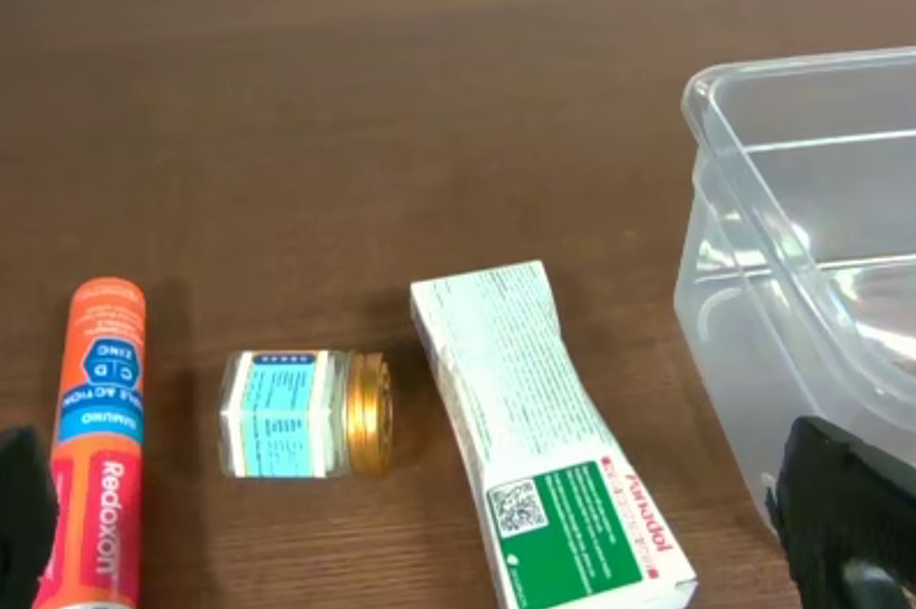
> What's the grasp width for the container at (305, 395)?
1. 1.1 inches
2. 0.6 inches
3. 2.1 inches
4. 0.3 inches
3
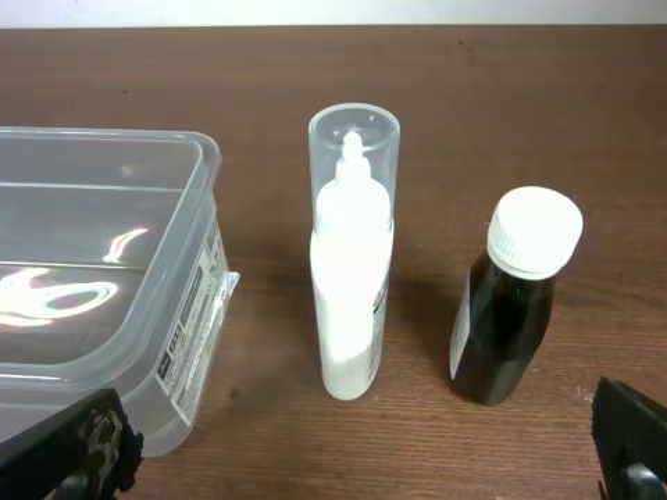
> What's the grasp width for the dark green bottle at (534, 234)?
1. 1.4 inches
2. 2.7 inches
1
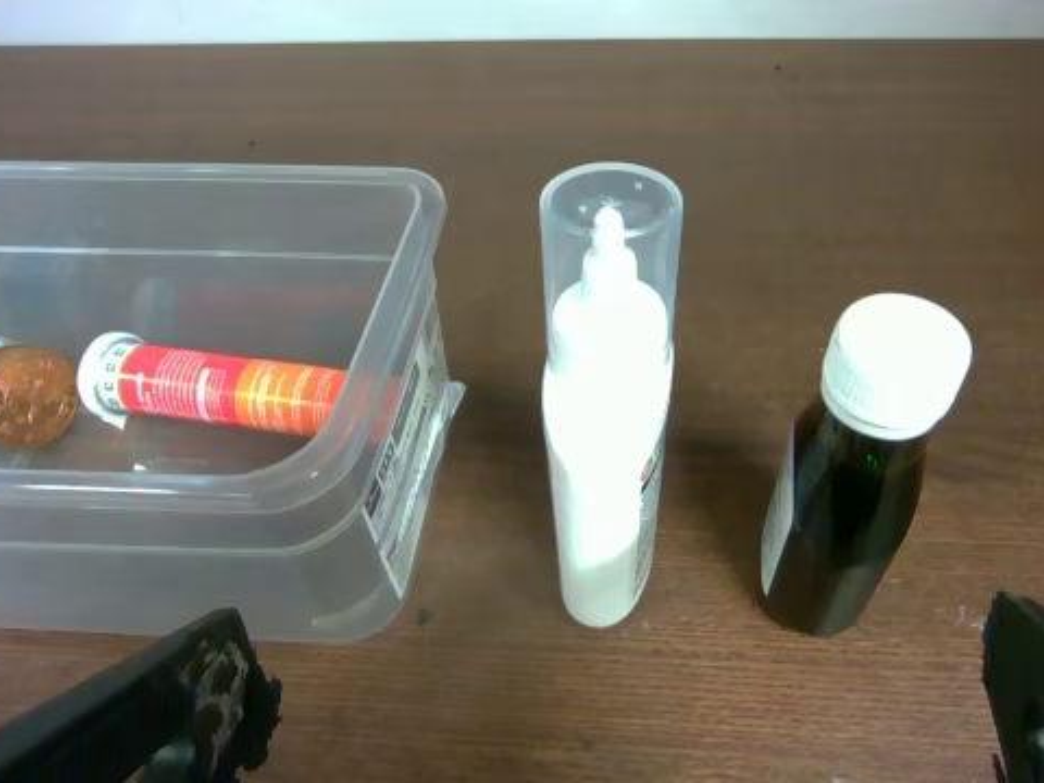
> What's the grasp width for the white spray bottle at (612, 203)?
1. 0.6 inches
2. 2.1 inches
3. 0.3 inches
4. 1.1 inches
4
